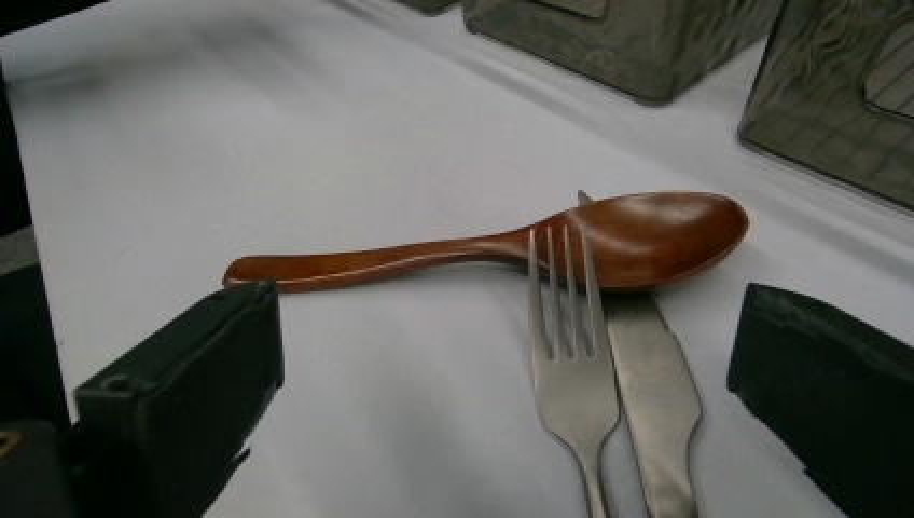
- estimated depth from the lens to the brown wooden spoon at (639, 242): 14.7 centimeters.
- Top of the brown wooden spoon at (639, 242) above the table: 2.3 centimeters.
